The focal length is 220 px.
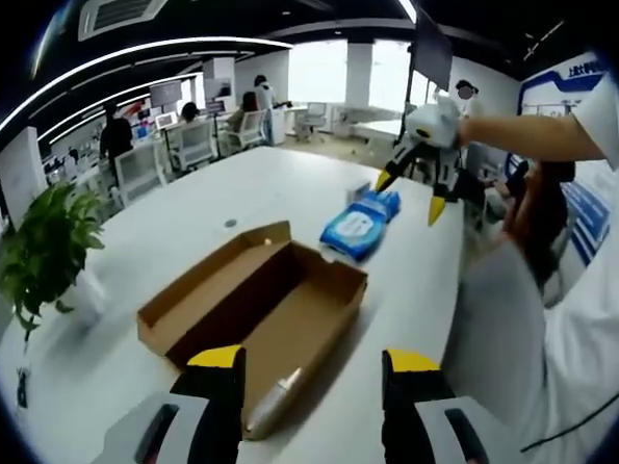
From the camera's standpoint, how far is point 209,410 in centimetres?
4.7

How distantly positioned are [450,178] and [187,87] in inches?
278.53

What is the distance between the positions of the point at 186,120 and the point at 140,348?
244.0 cm

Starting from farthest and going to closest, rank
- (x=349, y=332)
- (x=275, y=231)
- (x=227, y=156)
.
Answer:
(x=227, y=156) → (x=275, y=231) → (x=349, y=332)

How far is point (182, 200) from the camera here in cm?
74.1

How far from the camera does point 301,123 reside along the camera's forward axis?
456.4 centimetres

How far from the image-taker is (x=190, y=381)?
0.06 meters

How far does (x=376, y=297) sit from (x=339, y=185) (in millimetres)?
508

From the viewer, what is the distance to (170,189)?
834 millimetres

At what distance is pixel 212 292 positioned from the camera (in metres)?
0.34

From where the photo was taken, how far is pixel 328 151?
3721 millimetres

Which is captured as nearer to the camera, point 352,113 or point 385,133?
point 385,133

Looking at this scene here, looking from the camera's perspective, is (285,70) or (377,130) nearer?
(377,130)

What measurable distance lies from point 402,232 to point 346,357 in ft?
1.28

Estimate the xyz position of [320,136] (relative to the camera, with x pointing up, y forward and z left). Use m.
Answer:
(2.144, 4.604, -0.248)

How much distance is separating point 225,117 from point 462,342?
4093 millimetres

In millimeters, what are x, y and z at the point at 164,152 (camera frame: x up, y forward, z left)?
(1140, 2431, 2014)

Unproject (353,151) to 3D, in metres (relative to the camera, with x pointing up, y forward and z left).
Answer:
(1.499, 3.814, -0.799)

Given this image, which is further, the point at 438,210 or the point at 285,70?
the point at 285,70

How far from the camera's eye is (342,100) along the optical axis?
4.58 m

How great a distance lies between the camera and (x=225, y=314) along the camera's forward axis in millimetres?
294

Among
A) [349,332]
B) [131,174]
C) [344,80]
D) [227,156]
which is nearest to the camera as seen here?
[349,332]

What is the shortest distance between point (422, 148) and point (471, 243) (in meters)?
1.71
